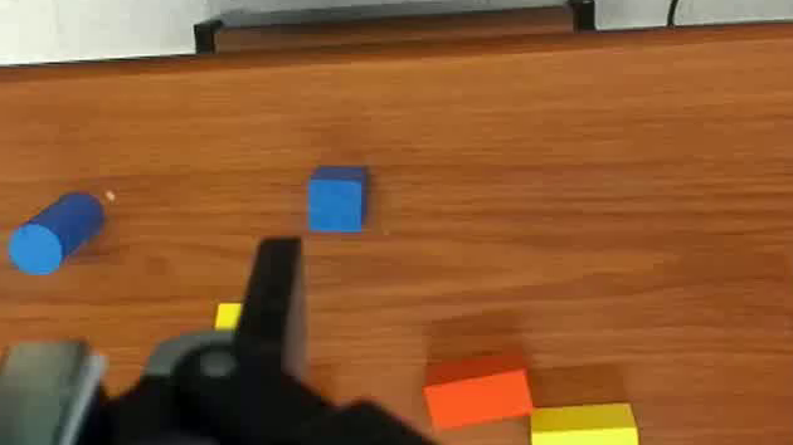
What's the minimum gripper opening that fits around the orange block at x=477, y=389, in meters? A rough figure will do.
0.04 meters
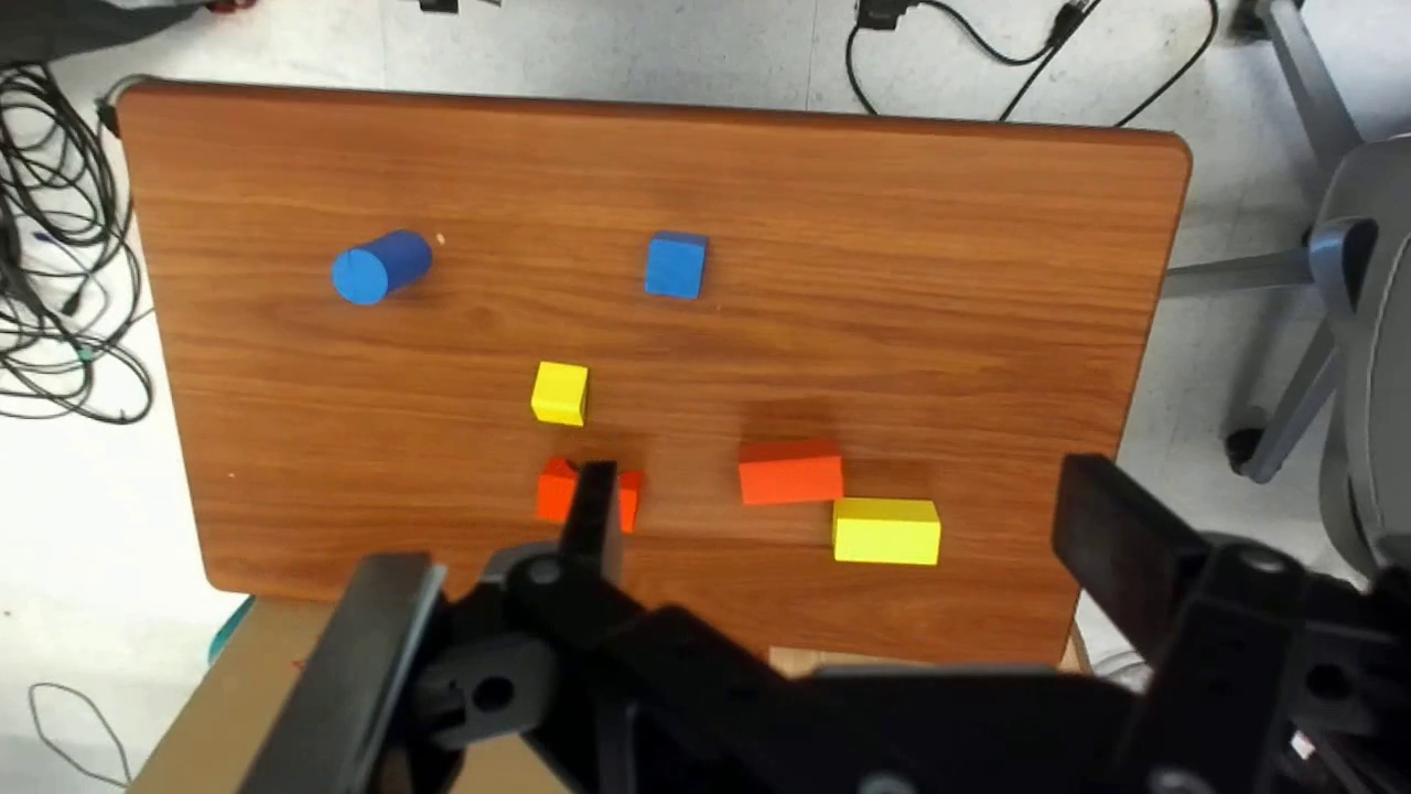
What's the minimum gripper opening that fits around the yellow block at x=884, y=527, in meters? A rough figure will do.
0.04 meters
